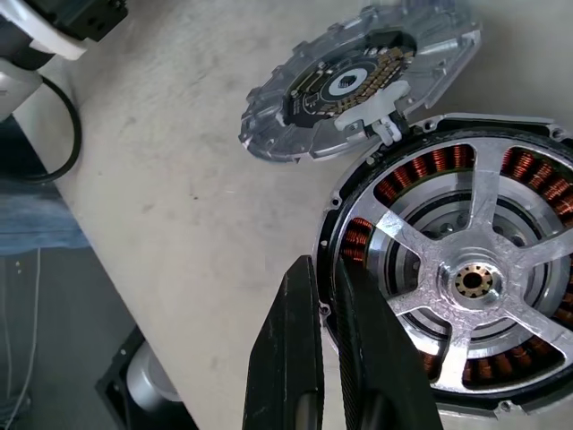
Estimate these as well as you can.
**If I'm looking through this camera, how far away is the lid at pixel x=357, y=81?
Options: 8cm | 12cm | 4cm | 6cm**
12cm

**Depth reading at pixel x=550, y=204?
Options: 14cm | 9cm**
9cm

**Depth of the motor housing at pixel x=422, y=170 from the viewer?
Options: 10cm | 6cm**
10cm

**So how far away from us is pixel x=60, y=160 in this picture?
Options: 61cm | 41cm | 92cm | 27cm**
27cm

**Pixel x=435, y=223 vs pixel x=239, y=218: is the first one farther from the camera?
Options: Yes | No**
No

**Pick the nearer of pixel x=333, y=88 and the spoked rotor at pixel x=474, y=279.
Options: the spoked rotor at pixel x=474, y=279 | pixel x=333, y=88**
the spoked rotor at pixel x=474, y=279

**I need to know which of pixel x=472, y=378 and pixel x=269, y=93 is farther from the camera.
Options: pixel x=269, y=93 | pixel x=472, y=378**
pixel x=269, y=93

